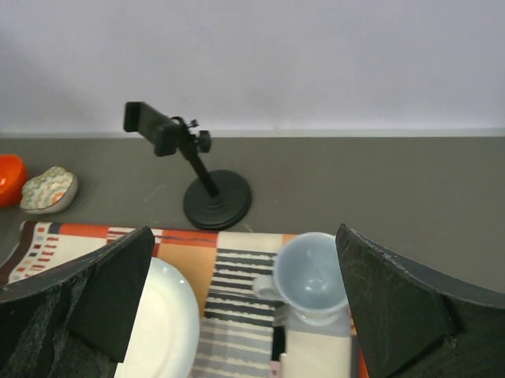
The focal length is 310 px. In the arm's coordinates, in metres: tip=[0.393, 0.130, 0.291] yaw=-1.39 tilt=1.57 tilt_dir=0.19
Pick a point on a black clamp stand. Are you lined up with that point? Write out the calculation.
Black clamp stand: pixel (218, 198)
Spot straight below the gripper: (287, 356)
Gap right in the image ~ -0.091 m
Gap up in the image ~ 0.223 m
Image right, in the arm's axes = (cos(yaw), sin(yaw)) = (cos(-1.39), sin(-1.39)) = (0.180, -0.984)
Image up, in the arm's axes = (-sin(yaw), cos(yaw)) = (0.984, 0.180)
Move = gap right * image right + gap up * image up = -0.091 * (0.180, -0.984) + 0.223 * (0.984, 0.180) = (0.203, 0.130) m
Goal = tip + move = (0.393, 0.130) + (0.203, 0.130) = (0.596, 0.260) m
Length of the move = sqrt(0.203**2 + 0.130**2) = 0.241 m
Lined up (within 0.02 m)? 0.241 >= 0.02, so no
